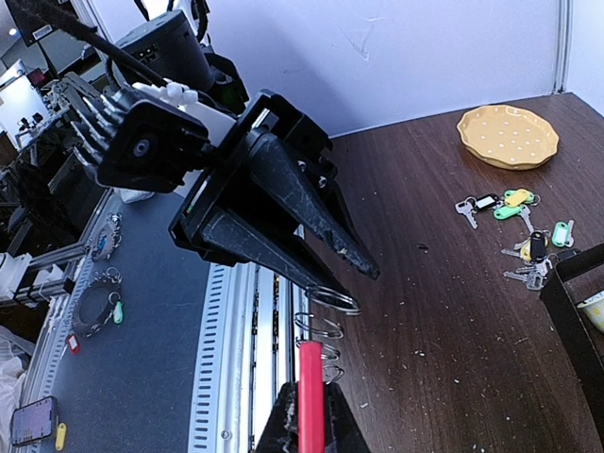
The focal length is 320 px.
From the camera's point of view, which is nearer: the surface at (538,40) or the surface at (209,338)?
the surface at (209,338)
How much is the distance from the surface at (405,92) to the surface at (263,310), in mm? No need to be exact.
roughly 556 mm
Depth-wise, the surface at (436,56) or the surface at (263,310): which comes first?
the surface at (263,310)
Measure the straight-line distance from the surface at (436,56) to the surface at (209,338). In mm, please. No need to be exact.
roughly 693 mm
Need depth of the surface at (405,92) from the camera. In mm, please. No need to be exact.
roughly 660 mm
